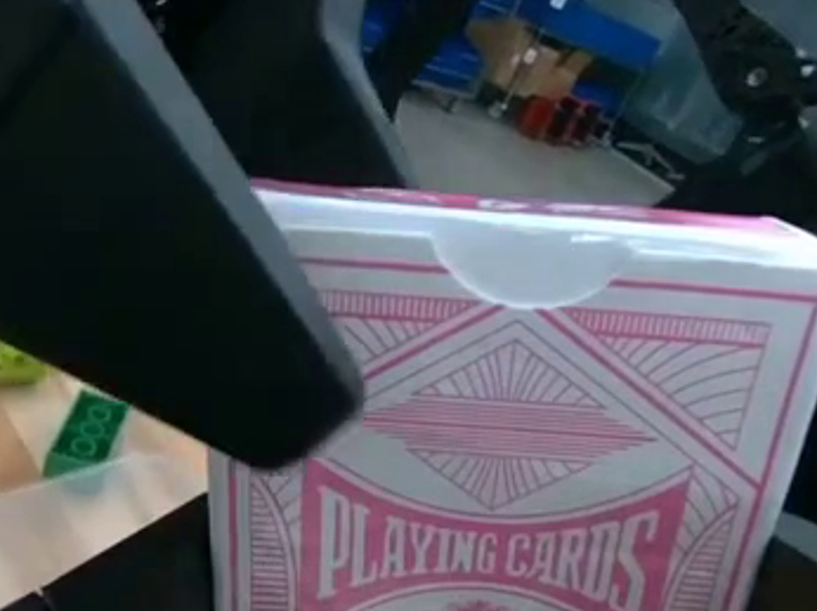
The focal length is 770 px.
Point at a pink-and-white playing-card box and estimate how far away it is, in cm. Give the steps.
Position in the image: (487, 567)
Opposite edges: (211, 495), (767, 536)
Size in the image = √((767 − 211)² + (536 − 495)²) = 558 px
Actual size ≈ 6.4 cm
Depth = focal length × actual size / size in the image = 770 × 6.4 / 558 = 8.8 cm
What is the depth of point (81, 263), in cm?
6.0
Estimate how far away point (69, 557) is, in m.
0.393
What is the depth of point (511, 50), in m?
4.443
